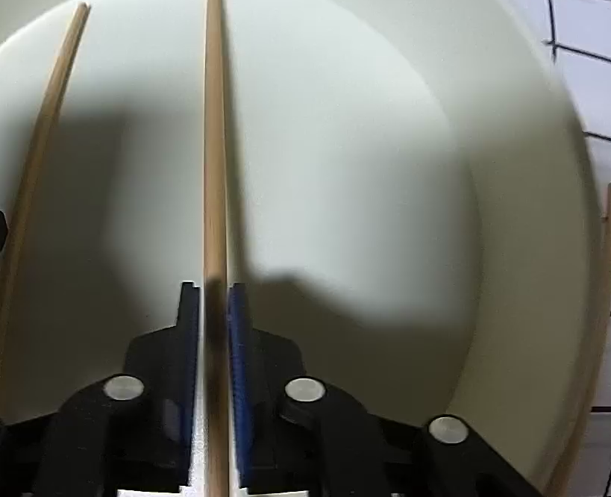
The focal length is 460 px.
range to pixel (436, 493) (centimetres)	6.3
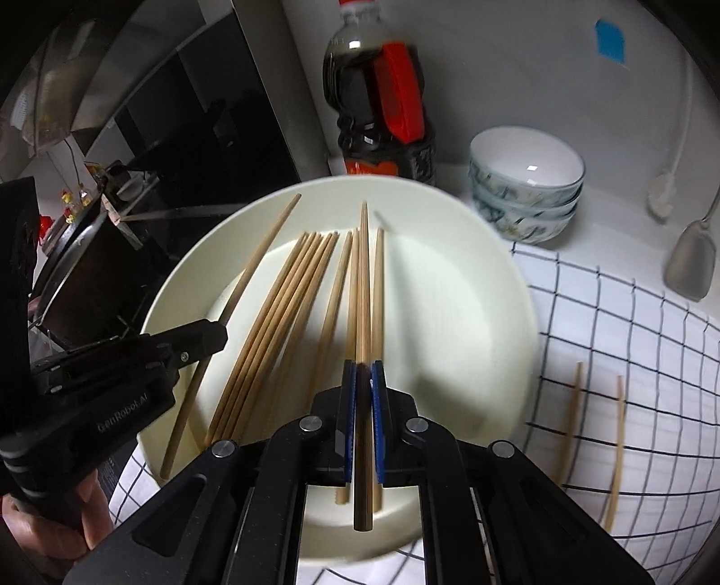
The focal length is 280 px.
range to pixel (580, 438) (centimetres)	14.4
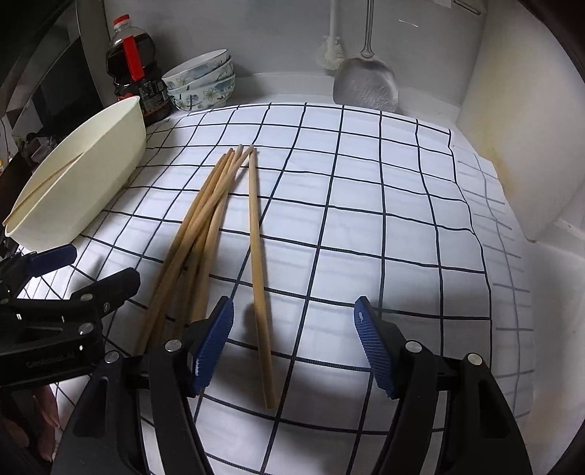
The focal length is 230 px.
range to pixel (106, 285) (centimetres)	9.0
